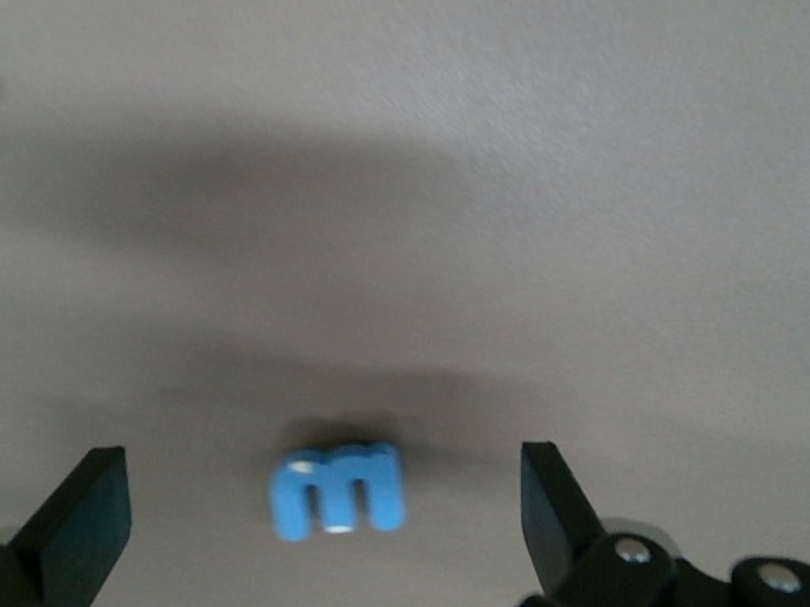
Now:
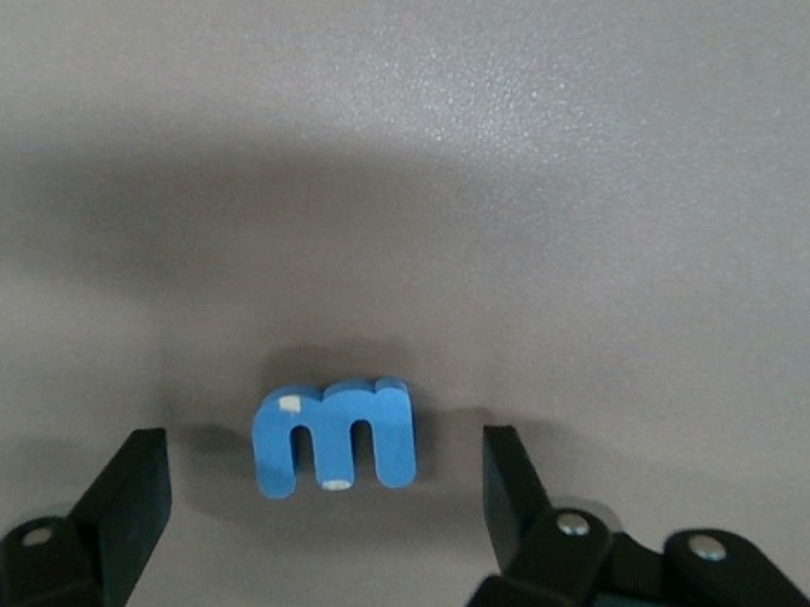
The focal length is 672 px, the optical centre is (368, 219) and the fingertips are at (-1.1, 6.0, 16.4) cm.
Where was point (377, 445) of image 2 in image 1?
[372, 498]
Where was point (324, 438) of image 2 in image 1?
[329, 494]
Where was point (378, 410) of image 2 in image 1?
[372, 470]
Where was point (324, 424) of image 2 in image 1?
[329, 483]
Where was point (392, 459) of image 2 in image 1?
[384, 507]
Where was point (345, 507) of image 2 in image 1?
[349, 548]
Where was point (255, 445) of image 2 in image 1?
[271, 498]
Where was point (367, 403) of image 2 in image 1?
[363, 466]
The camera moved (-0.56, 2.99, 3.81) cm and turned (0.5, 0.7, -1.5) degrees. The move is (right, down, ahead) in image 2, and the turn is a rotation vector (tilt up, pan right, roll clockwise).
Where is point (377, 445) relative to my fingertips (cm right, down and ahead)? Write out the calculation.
Same point in image 1: (372, 498)
Lens distortion: small
With the camera's turn undone = (372, 498) rotated by (-0.5, -0.7, 1.5) degrees = (356, 505)
Parallax in y = 505 - 445 = 60 px
Pixels from centre = 505 - 219 = 286 px
Depth = (focal length · move down - pixels from centre · move ahead) / parallax = (672 · 2.99 - 286 · 3.81) / 60 = (2009.28 - 1089.66) / 60 = 919.62 / 60 = 15.3 cm
Right of the camera = (x - centre x) · depth / focal length = (377 - 368) · 15.3 / 672 = 0.2 cm
Down from the camera = (y - centre y) · depth / focal length = (445 - 219) · 15.3 / 672 = 5.1 cm
From the fingertips = (right, down, depth) - fingertips = (0.2, 5.1, 15.3) - (-1.1, 6.0, 16.4) = (1.3, -0.9, -1.1) cm
Between the fingers? yes
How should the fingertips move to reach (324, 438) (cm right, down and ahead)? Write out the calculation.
Same point in image 1: (329, 494)
Lens distortion: small
With the camera's turn undone = (329, 494) rotated by (-0.5, -0.7, 1.5) degrees = (313, 500)
Parallax in y = 500 - 438 = 62 px
Pixels from centre = 500 - 219 = 281 px
Depth = (focal length · move down - pixels from centre · move ahead) / parallax = (672 · 2.99 - 281 · 3.81) / 62 = (2009.28 - 1070.61) / 62 = 938.67 / 62 = 15.1 cm
Right of the camera = (x - centre x) · depth / focal length = (324 - 368) · 15.1 / 672 = -1.0 cm
Down from the camera = (y - centre y) · depth / focal length = (438 - 219) · 15.1 / 672 = 4.9 cm
From the fingertips = (right, down, depth) - fingertips = (-1.0, 4.9, 15.1) - (-1.1, 6.0, 16.4) = (0.1, -1.1, -1.3) cm
Between the fingers? maybe
